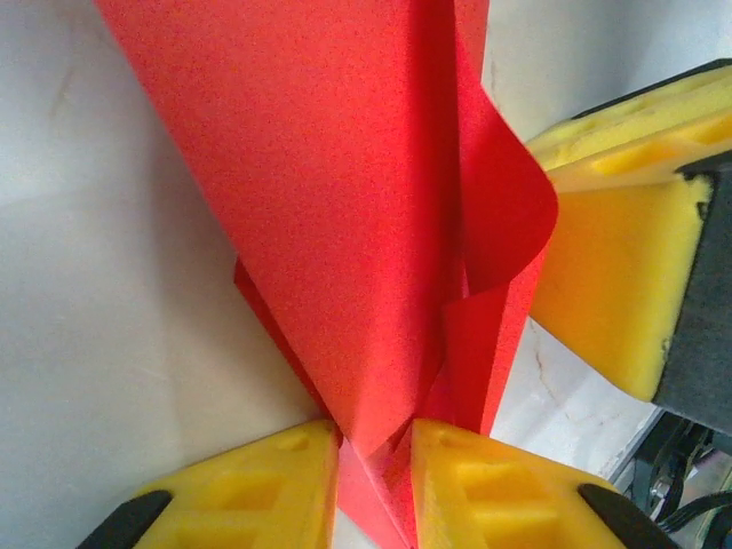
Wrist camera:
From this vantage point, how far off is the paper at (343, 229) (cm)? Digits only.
7.3
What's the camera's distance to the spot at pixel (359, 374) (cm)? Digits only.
8.4
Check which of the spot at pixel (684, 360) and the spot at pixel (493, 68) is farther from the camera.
spot at pixel (493, 68)
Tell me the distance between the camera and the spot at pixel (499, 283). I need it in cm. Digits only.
7.8
